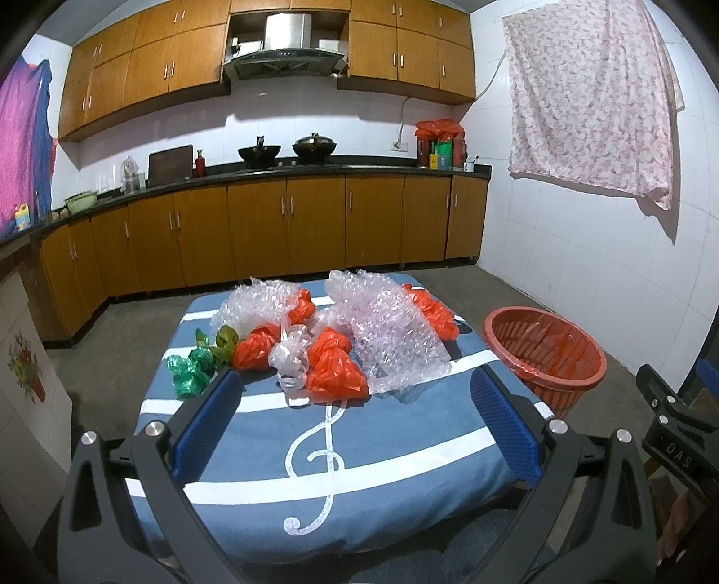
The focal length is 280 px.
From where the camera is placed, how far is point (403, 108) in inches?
79.45

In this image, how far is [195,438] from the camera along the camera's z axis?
0.070 metres

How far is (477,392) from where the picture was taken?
0.109 metres

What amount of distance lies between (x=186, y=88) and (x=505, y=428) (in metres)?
2.221

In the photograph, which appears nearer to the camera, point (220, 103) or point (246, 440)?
point (246, 440)

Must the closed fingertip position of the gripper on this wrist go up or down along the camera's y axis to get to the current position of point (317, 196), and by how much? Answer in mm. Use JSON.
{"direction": "up", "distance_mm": 657}

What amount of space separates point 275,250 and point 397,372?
1557 millimetres

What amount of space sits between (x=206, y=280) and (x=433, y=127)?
2.164 meters

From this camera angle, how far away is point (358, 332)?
1.207 ft

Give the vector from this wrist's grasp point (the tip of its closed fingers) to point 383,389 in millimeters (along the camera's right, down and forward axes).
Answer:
(33, 92, 219)

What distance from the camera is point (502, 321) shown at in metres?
0.543

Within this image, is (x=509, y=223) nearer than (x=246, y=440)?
No

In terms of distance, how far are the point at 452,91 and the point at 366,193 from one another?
4.017 ft

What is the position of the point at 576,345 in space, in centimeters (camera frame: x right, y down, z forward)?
(49.1, 11.6, 47.1)

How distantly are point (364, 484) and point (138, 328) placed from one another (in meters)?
1.727

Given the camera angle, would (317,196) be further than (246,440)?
Yes

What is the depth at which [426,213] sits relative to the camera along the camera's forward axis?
1.909 metres

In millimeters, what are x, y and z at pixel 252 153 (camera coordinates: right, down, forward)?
(-706, -936, 1568)

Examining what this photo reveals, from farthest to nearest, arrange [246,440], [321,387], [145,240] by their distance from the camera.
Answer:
[145,240]
[321,387]
[246,440]

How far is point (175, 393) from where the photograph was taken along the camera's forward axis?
314 millimetres

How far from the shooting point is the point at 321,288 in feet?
2.093

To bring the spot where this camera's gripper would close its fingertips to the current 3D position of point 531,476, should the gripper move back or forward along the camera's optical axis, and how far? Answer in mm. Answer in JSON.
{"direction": "back", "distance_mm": 73}

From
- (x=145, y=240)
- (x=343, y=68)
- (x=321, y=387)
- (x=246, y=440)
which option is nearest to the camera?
(x=246, y=440)

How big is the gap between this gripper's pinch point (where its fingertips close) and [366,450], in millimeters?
189

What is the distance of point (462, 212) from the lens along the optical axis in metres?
1.975

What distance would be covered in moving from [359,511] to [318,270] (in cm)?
174.6

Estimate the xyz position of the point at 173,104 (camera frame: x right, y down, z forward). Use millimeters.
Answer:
(-1474, -1510, 1422)
